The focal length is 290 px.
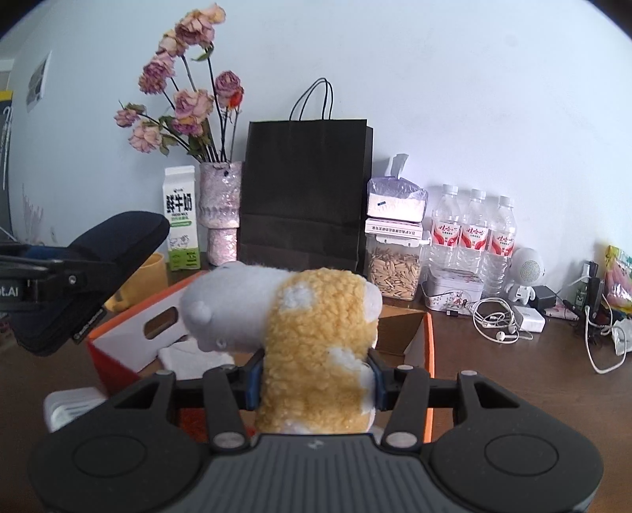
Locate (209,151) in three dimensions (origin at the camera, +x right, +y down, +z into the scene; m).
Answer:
(-0.228, -0.282, 0.549)

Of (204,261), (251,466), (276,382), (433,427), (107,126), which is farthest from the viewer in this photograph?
(107,126)

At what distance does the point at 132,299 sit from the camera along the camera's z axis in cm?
42.1

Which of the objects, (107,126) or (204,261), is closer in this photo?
(204,261)

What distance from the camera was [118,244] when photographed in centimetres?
16.1

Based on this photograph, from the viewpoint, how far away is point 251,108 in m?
0.590

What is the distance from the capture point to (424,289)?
21.01 inches

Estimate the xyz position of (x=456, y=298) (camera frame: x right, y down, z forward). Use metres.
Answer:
(0.247, 0.025, 0.483)

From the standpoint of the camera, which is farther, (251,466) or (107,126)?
(107,126)

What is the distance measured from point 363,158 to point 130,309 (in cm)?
42.6

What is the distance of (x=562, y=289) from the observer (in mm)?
510

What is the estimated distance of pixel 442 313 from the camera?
49.5cm

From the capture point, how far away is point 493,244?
0.509m

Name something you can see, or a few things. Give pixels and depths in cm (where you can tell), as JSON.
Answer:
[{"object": "folded white cloth", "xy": [194, 356], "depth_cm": 32.3}, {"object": "dark brown wooden counter", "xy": [514, 379], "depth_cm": 31.6}, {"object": "open orange-and-white cardboard box", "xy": [428, 355], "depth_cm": 25.4}, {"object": "fluffy yellow-and-white plush animal", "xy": [308, 336], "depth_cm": 11.6}, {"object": "white earphone cables", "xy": [497, 320]}]

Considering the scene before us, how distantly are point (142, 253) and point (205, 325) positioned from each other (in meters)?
0.083

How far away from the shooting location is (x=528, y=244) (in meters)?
0.518

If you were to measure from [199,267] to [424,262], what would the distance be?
0.484 meters

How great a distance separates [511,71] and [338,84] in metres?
0.390
